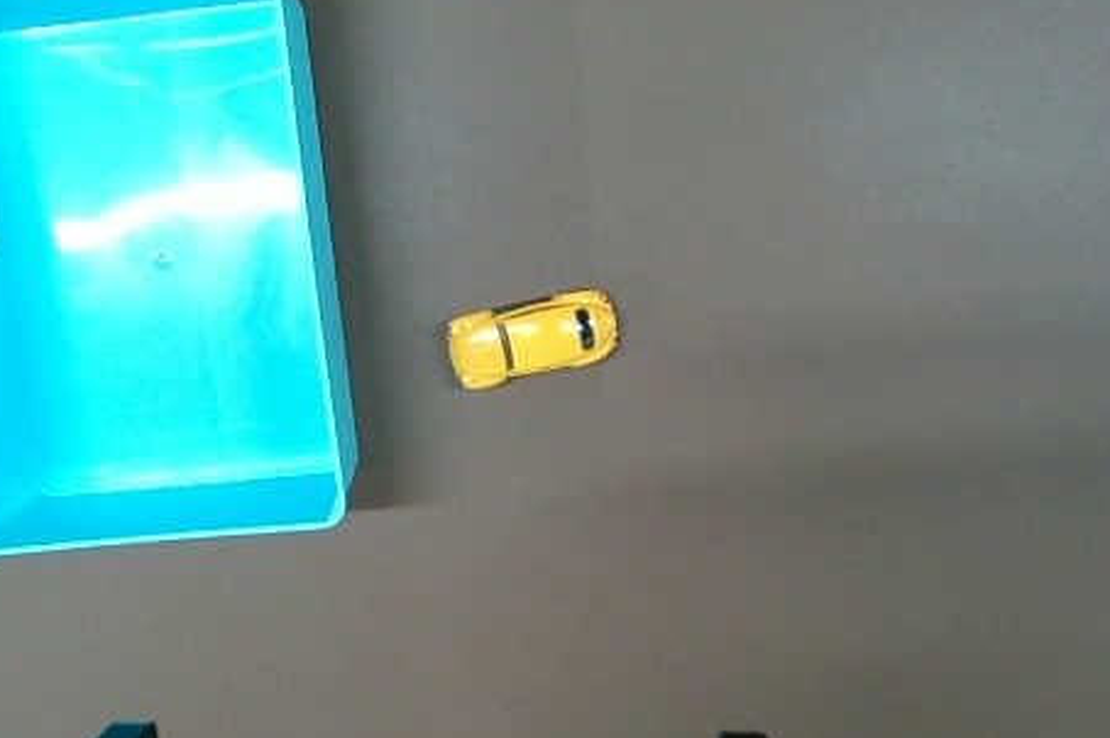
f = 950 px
Query: For a two-finger grasp, how wide is the yellow car in centimeters? Return JSON.
Result: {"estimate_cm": 4.6}
Query: What's the overall length of the yellow car in centimeters? Return JSON.
Result: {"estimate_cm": 10.5}
Query: If you stretched a string from the yellow car at (x=566, y=331) straight to the turquoise bin at (x=86, y=118), how long would it be in centimeters? Return JSON.
Result: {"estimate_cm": 33.3}
